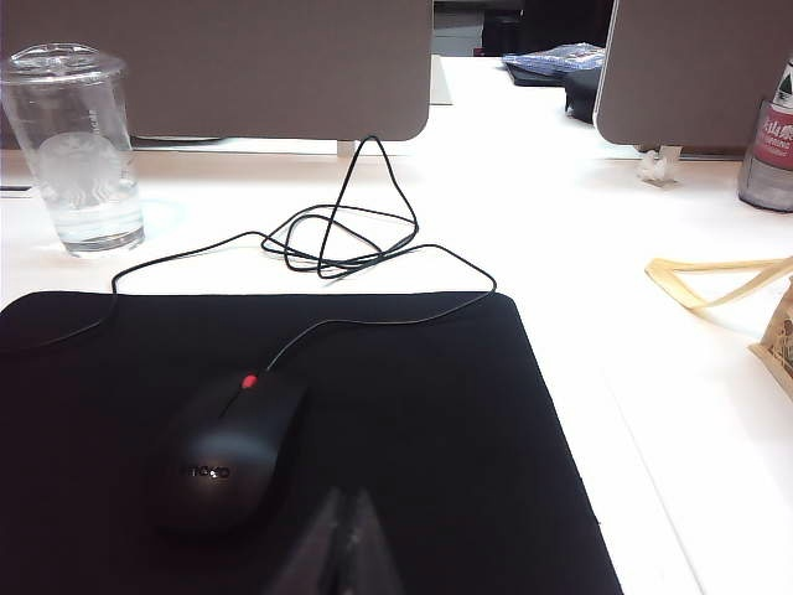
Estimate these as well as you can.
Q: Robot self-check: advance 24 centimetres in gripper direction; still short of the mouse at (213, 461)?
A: No
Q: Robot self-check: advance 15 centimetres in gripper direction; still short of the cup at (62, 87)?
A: Yes
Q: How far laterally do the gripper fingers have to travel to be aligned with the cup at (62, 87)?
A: Left: 235 millimetres
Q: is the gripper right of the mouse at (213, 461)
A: Yes
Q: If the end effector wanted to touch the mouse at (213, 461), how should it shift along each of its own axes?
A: Left: 76 millimetres / down: 110 millimetres / forward: 109 millimetres
